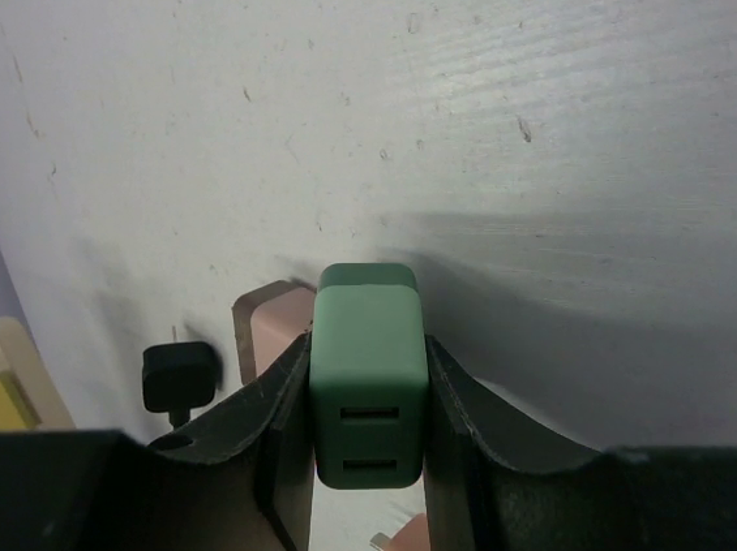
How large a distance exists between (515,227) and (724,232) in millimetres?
43

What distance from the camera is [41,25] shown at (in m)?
0.295

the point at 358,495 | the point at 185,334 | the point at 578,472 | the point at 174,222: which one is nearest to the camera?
the point at 578,472

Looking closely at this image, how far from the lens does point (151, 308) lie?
311 millimetres

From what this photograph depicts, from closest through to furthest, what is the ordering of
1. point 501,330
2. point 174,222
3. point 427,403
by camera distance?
1. point 427,403
2. point 501,330
3. point 174,222

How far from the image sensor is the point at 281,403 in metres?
0.093

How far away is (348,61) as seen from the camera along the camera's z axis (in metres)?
0.144

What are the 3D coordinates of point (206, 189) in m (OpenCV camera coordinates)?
(-0.069, -0.037, 0.220)

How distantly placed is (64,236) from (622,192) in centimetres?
40.9

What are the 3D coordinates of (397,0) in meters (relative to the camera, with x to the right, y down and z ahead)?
(0.007, -0.068, 0.127)

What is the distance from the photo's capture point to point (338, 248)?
172 millimetres

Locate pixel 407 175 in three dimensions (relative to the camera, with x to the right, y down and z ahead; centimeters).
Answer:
(1.1, -2.8, 14.2)

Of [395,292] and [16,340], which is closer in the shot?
[395,292]

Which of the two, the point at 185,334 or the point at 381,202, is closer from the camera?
the point at 381,202

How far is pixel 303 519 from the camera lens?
0.107m

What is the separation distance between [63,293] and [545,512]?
1.650 ft

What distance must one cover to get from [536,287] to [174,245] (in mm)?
195

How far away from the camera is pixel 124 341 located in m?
0.371

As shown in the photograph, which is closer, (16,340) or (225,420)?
(225,420)

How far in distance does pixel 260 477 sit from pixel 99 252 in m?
0.331

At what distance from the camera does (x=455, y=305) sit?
0.144 metres

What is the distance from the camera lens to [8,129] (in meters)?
0.412

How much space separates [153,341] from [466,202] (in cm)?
26.2
